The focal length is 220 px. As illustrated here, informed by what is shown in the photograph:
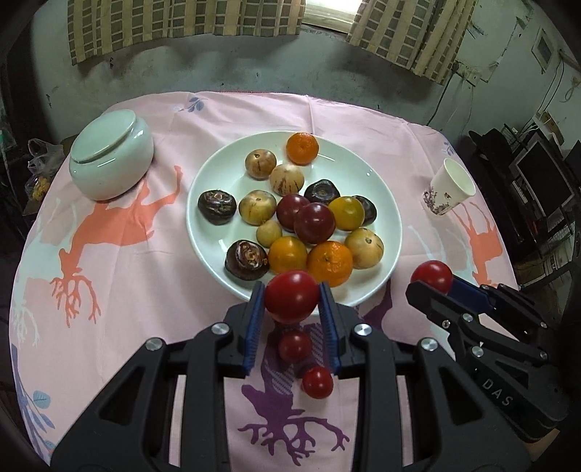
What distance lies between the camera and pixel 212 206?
0.224 m

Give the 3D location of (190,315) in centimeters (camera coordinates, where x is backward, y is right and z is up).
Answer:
(-19.1, -9.7, -8.2)

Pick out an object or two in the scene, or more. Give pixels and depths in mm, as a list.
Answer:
- white plate (225, 170): 269 mm
- pale green lidded bowl (110, 159): 195 mm
- red tomato (291, 296): 112 mm
- pink cloth (127, 290): 186 mm

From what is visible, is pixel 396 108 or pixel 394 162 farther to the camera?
pixel 396 108

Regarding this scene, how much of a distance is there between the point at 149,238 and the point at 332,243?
200 millimetres

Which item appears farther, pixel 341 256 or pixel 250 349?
pixel 341 256

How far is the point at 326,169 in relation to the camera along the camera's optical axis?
31.8 centimetres

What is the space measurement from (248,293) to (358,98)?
38.33 inches

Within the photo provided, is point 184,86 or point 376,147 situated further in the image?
point 184,86

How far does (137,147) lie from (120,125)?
40mm

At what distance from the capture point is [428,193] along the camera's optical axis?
1.005 ft

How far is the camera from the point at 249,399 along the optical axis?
0.162 meters

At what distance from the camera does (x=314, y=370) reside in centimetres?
17.1

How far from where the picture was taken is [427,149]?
40.5 centimetres

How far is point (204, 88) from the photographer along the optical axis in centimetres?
72.3

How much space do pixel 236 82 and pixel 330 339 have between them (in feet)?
3.086

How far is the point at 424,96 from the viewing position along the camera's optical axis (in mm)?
779

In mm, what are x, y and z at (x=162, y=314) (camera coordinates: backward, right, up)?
(-185, -128, -83)
